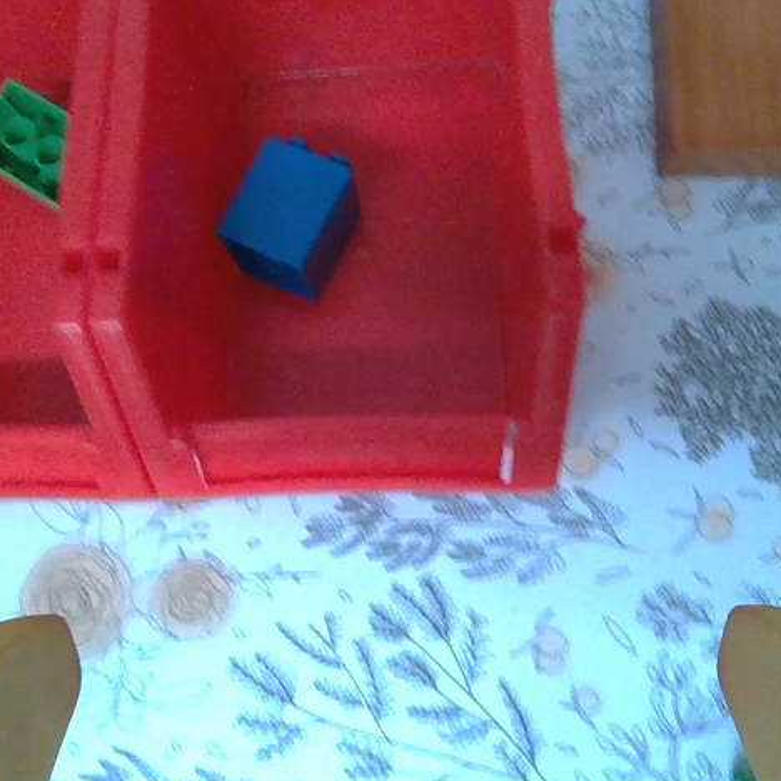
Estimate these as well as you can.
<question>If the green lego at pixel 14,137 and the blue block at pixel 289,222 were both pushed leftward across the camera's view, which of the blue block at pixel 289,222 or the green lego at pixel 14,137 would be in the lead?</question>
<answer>the green lego</answer>
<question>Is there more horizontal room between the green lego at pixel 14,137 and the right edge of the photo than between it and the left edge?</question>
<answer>yes</answer>
